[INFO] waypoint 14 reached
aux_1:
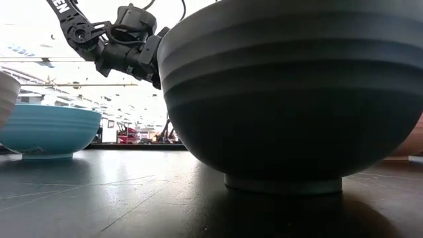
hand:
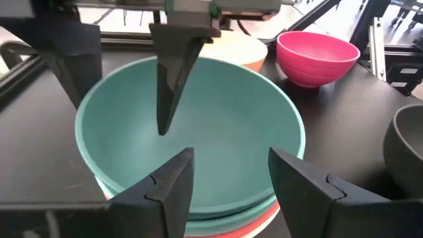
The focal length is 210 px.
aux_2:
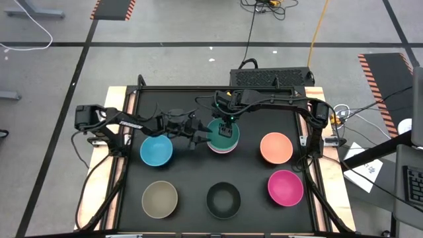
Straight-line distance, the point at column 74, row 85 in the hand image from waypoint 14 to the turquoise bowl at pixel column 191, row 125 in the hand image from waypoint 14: 10.6 cm.
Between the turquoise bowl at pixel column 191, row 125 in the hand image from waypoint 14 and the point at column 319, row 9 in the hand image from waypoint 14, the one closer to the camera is the turquoise bowl at pixel column 191, row 125 in the hand image from waypoint 14.
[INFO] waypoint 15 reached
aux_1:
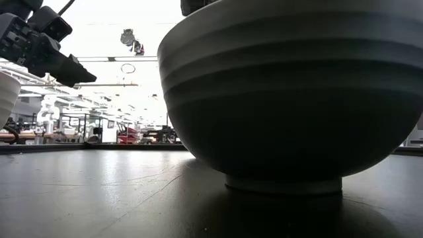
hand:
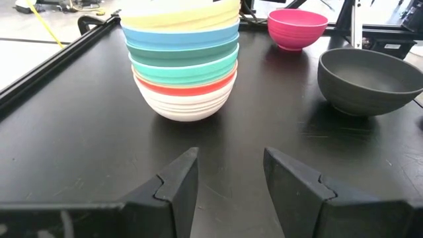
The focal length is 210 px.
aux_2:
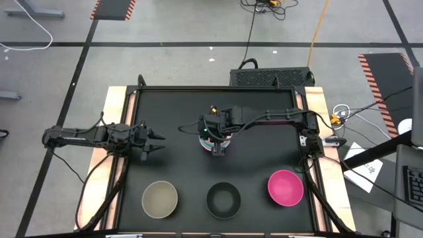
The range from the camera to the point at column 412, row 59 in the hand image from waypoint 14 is 57.4 cm.
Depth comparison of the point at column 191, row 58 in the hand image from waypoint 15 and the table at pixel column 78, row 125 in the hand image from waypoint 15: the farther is the table at pixel column 78, row 125 in the hand image from waypoint 15.
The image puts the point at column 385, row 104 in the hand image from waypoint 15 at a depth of 29.0 cm.
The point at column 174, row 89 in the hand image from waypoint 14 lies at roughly 13.5 cm from the camera.
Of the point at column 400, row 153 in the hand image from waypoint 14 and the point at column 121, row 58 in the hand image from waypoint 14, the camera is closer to the point at column 400, row 153 in the hand image from waypoint 14.
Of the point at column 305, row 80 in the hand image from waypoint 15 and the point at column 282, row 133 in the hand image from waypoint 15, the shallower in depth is the point at column 282, row 133 in the hand image from waypoint 15.
